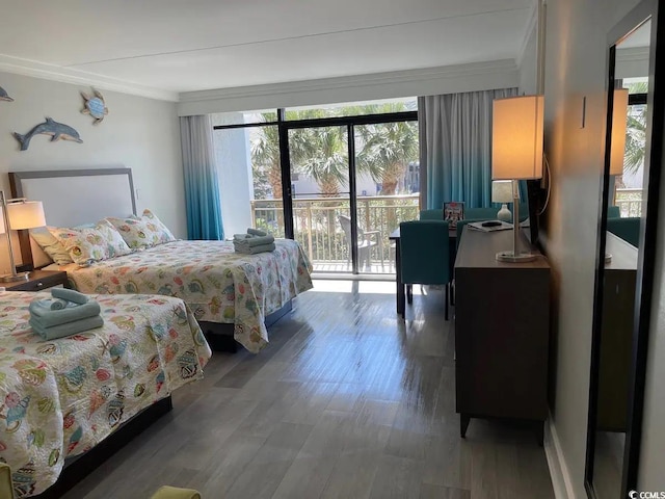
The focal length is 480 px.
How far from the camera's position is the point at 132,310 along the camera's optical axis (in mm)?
2693

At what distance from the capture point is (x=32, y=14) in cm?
299

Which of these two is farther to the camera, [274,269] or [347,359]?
[274,269]

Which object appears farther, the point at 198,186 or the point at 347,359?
the point at 198,186

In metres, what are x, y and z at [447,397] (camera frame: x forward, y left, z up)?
(2.94, -0.70, -0.90)

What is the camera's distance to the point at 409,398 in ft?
9.65

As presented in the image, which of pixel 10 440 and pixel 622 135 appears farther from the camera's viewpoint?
pixel 10 440

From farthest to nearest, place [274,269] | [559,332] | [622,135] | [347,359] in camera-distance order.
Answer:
[274,269], [347,359], [559,332], [622,135]

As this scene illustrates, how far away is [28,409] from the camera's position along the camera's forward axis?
1893 mm

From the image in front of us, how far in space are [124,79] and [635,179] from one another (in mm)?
5285

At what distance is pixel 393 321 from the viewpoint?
4414mm

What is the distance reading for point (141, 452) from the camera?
8.19 feet

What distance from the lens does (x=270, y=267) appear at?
13.6ft

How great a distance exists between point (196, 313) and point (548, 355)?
2.59 m

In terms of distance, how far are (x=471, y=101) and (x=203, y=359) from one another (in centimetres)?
398

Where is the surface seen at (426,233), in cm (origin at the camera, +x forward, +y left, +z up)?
(423, -83, 14)

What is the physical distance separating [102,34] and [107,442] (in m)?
2.79

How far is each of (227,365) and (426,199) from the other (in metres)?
3.12

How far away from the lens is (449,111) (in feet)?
17.6

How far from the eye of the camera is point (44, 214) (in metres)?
4.17

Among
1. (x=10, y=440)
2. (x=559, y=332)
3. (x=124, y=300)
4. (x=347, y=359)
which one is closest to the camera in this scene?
(x=10, y=440)

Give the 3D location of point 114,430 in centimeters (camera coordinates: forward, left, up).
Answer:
(241, 109, -91)

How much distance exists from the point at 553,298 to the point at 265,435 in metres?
1.65
